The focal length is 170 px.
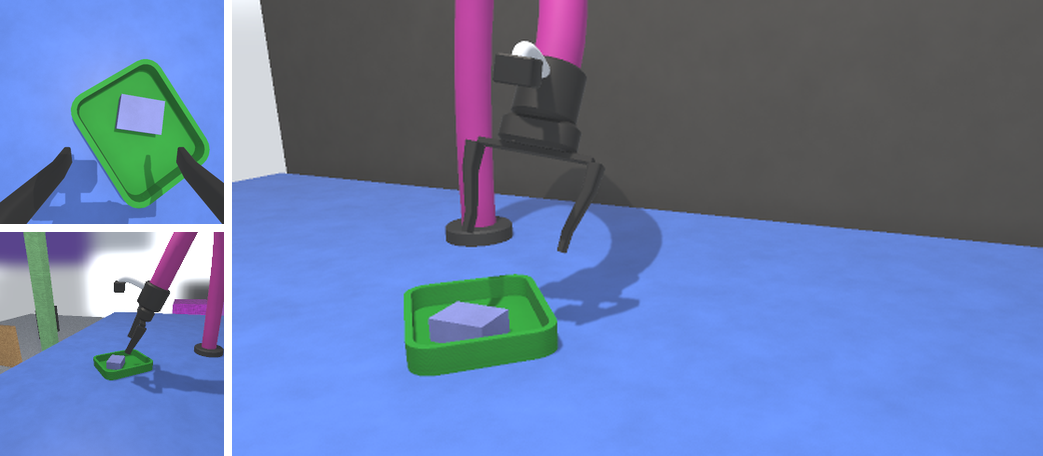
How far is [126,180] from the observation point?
0.683 feet

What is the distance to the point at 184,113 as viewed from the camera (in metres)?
0.201

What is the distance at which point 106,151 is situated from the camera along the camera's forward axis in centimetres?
21.0

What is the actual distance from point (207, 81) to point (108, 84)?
149 mm

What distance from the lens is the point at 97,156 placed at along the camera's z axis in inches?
7.42

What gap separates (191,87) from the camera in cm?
23.1

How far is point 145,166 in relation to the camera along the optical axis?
212 millimetres

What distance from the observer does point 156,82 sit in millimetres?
222

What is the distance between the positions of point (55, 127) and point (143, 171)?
125mm

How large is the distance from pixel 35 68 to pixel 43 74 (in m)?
0.013

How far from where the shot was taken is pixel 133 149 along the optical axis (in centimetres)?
21.3

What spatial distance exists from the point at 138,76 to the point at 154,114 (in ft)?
0.196

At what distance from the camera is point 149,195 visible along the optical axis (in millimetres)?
191

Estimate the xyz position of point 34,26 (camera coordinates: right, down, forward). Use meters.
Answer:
(-0.101, -0.112, 0.224)

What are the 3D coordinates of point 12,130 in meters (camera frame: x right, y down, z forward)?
(-0.119, 0.022, 0.209)

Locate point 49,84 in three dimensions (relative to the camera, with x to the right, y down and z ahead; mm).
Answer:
(-78, -36, 217)
